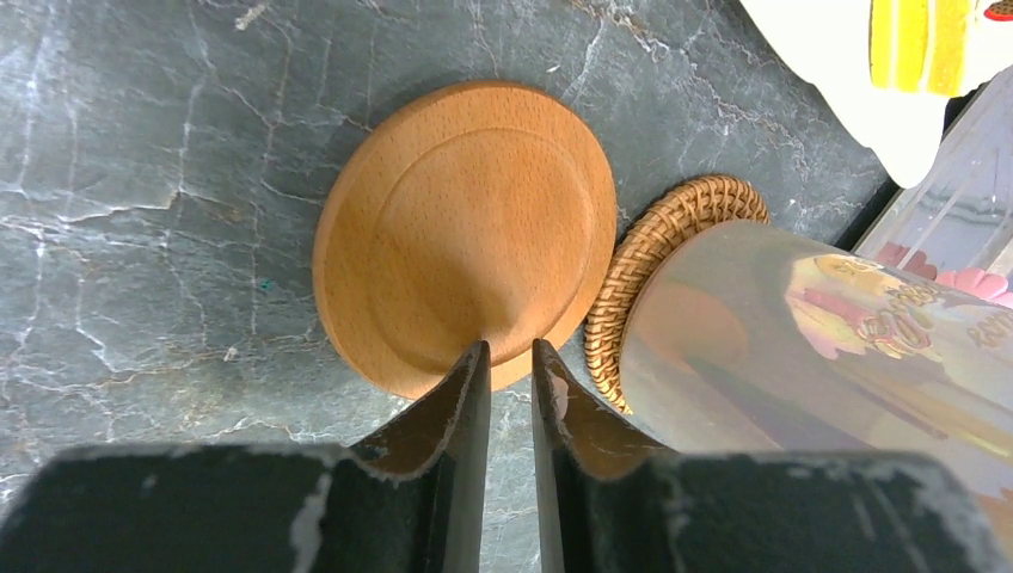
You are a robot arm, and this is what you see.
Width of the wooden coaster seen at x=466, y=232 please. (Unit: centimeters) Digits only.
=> 8.7
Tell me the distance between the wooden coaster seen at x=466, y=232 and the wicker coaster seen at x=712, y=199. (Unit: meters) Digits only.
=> 0.097
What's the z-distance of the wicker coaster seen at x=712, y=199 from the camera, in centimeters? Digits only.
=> 18.1
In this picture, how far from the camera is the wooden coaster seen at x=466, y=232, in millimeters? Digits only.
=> 132
